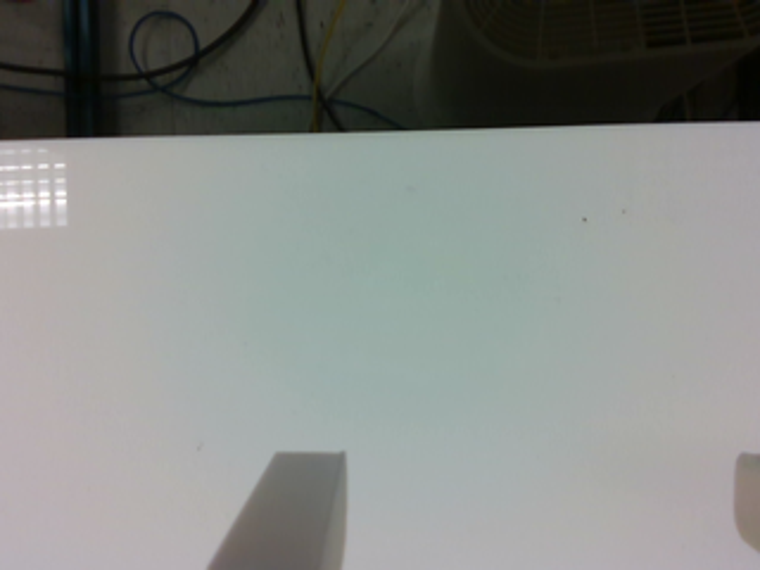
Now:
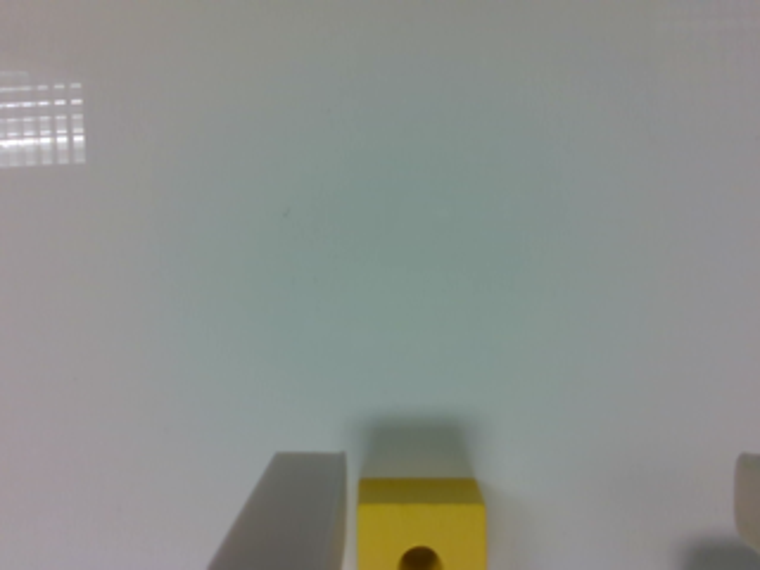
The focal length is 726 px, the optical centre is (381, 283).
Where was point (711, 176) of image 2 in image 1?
[626, 415]
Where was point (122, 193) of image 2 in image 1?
[32, 427]
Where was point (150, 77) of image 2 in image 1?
[64, 311]
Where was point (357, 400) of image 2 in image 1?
out of view
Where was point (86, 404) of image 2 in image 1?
out of view
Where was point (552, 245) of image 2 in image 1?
[468, 482]
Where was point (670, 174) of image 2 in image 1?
[586, 412]
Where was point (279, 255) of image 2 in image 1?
[190, 490]
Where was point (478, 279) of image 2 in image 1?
[394, 515]
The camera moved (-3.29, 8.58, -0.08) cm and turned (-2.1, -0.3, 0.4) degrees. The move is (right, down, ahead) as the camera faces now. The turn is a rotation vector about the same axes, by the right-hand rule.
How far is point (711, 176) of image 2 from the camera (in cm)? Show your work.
Same point in image 1: (626, 415)
Lens distortion: small
Without the rotation = (626, 415) rotated by (2.1, 0.3, -0.4) degrees = (630, 386)
Parallax in y = 386 - 176 = 210 px
Pixels from centre = 386 - 283 = 103 px
Depth = (focal length × move down - pixels from centre × move ahead) / parallax = (726 × 8.58 - 103 × (-0.08)) / 210 = (6229.08 - (-8.24)) / 210 = 6237.32 / 210 = 29.7 cm
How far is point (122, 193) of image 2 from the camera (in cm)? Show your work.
Same point in image 1: (32, 427)
Lens distortion: small
Without the rotation = (32, 427) rotated by (2.1, 0.3, -0.4) degrees = (40, 402)
Parallax in y = 402 - 193 = 209 px
Pixels from centre = 402 - 283 = 119 px
Depth = (focal length × move down - pixels from centre × move ahead) / parallax = (726 × 8.58 - 119 × (-0.08)) / 209 = (6229.08 - (-9.52)) / 209 = 6238.6 / 209 = 29.8 cm
